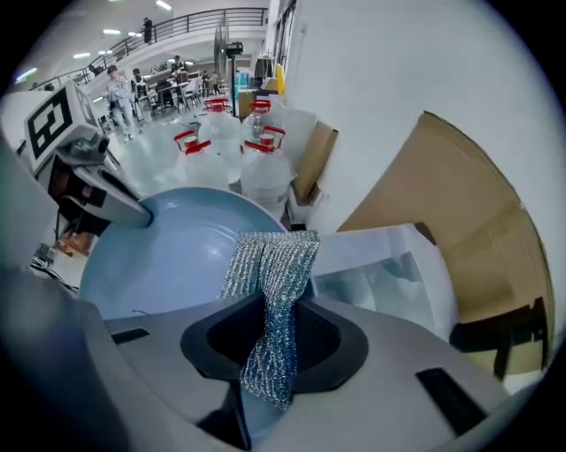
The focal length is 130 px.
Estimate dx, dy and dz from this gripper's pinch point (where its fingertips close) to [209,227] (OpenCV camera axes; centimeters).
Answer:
(-8.0, -5.2, 4.2)

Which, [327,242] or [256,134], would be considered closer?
[327,242]

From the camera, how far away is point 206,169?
517 mm

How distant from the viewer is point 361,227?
0.456 m

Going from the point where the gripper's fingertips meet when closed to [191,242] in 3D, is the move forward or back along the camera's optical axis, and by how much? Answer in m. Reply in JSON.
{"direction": "forward", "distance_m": 0.039}

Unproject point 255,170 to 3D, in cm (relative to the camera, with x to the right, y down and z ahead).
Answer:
(-11.7, -24.1, 54.8)

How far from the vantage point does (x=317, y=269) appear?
13.5 centimetres

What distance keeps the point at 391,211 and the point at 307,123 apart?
2.142 ft

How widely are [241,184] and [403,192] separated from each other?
661 millimetres

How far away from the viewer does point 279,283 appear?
93 mm

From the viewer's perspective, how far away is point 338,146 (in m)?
0.559

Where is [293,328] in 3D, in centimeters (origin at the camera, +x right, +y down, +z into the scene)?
(0.8, 7.4, 8.3)

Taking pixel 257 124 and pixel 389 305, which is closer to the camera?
pixel 389 305

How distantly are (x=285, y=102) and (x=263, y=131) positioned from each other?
114.3cm

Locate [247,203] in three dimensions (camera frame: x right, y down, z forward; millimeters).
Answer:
(-36, -24, 133)

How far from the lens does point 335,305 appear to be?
0.076m

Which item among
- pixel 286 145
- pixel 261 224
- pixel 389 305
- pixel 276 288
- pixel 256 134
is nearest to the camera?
pixel 276 288

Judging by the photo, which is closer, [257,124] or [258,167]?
[258,167]

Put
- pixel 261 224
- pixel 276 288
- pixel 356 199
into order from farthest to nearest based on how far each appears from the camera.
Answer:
pixel 356 199
pixel 261 224
pixel 276 288

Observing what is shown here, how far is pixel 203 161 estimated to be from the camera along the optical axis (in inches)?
19.66

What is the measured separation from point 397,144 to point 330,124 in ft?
1.399

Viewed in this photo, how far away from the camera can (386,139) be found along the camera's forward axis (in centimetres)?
31.2

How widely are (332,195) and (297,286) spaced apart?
64.4 cm

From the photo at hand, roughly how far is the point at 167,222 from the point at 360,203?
555mm

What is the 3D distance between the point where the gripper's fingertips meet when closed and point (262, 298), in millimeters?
18

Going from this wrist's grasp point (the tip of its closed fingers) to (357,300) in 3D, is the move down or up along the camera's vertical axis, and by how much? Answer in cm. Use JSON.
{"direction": "down", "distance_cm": 10.7}

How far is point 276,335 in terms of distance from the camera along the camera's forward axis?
0.274ft
